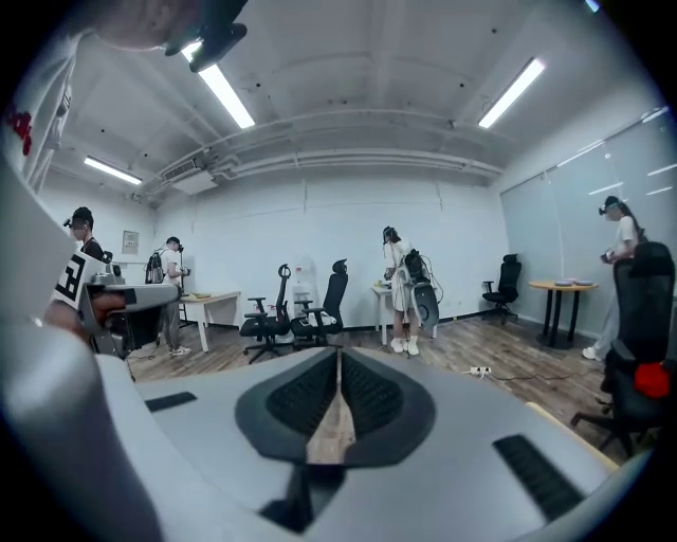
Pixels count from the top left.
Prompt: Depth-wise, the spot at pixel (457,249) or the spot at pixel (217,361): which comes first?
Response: The spot at pixel (217,361)

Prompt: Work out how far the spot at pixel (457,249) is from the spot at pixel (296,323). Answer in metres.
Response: 2.81 metres

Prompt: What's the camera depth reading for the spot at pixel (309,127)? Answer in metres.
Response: 2.00 metres

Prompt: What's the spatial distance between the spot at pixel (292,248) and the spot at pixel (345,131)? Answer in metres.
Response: 2.32 metres

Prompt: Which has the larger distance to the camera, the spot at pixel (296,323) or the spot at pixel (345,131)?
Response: The spot at pixel (345,131)

